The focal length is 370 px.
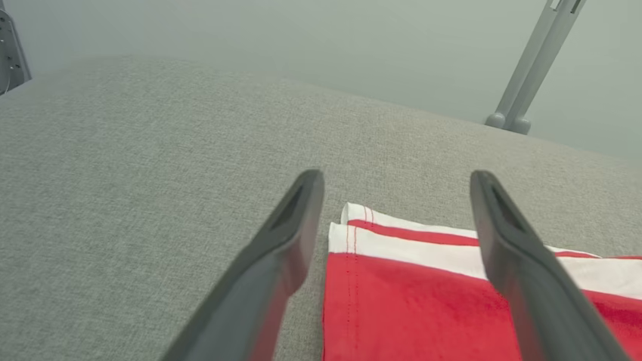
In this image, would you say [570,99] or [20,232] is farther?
[570,99]

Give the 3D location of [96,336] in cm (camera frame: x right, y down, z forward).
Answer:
(-10.1, 7.1, 18.7)

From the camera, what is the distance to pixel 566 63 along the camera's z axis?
0.623m

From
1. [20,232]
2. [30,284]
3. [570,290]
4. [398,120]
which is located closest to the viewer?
[570,290]

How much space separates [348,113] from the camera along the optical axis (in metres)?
0.371

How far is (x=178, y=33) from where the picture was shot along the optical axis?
0.693 metres

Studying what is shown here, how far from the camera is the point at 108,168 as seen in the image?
26.9 cm

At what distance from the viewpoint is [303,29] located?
658mm

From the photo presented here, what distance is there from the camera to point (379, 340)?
18.5 cm

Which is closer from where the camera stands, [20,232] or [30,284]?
[30,284]

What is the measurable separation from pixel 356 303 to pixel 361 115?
21.7cm

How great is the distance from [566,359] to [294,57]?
69.4 cm

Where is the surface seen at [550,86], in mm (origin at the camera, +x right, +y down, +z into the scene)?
(452, -186, 656)

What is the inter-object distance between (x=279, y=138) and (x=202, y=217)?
100 mm

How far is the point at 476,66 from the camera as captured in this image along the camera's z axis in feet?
2.140

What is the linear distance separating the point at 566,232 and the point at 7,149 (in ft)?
1.339

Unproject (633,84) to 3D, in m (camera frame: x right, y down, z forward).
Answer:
(0.616, -0.189, 0.623)

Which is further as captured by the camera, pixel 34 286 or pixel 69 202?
pixel 69 202

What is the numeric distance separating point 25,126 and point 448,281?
1.038 ft

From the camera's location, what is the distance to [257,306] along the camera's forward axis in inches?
2.89

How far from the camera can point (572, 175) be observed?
337 millimetres

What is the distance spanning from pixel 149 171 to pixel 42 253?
2.98 inches

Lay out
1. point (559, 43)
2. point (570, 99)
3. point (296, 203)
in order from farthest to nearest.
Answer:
1. point (570, 99)
2. point (559, 43)
3. point (296, 203)
